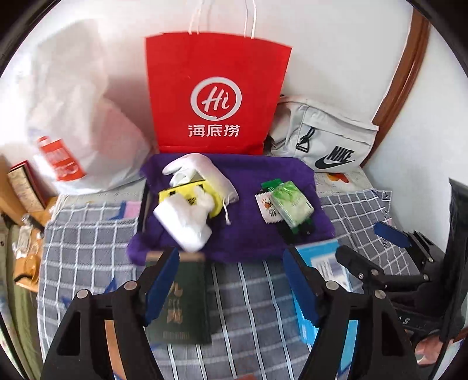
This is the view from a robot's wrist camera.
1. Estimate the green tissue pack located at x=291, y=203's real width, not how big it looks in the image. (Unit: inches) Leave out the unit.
3.2
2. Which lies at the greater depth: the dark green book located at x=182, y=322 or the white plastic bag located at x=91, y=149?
white plastic bag
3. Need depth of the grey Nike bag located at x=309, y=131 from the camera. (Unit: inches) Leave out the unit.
13.7
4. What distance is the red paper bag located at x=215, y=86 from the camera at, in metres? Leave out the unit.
0.242
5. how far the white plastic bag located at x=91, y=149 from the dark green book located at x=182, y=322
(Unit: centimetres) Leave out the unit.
26.2
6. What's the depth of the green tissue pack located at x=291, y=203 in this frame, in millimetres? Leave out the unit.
307
